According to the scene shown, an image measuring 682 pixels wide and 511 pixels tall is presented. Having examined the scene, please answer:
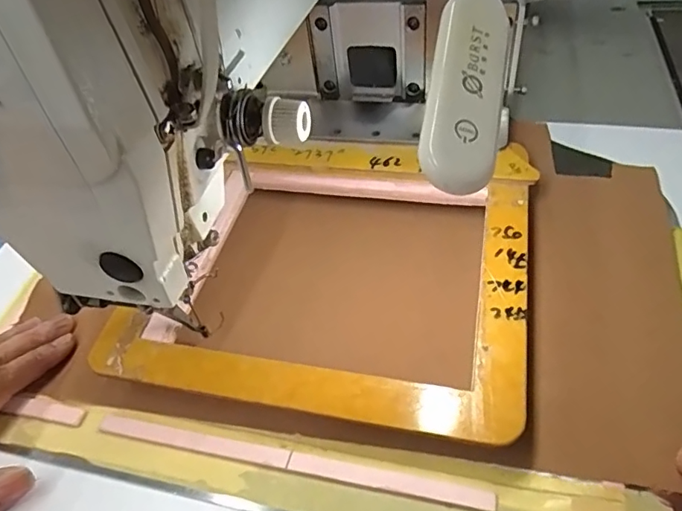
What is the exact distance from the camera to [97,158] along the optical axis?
164 mm

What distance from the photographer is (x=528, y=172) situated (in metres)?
0.344

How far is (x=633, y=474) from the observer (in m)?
0.242

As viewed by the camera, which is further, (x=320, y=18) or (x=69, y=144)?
(x=320, y=18)

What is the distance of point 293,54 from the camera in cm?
40.8

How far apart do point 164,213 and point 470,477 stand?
0.186 metres

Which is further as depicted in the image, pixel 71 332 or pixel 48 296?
pixel 48 296

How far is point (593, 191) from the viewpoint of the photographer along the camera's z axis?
0.373 meters

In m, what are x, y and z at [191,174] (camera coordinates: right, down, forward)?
(-0.063, -0.034, 0.217)

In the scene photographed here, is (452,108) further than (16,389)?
No

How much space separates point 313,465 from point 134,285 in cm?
12.4

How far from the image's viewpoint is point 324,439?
0.271 metres

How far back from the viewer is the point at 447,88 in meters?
0.190

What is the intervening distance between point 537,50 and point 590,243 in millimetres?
259

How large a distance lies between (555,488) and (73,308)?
256 mm

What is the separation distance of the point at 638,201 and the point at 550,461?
0.207m

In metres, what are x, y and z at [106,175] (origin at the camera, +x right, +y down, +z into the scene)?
(-0.078, -0.027, 0.173)

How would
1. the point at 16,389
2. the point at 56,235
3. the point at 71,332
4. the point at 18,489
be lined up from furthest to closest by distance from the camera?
the point at 71,332
the point at 16,389
the point at 18,489
the point at 56,235

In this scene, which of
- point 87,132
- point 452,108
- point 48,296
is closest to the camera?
point 87,132

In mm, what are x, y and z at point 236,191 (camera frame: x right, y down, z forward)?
(-76, -47, 376)

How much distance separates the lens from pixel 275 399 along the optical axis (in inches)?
10.57

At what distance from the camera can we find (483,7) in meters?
0.206

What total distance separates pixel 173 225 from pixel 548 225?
253 millimetres
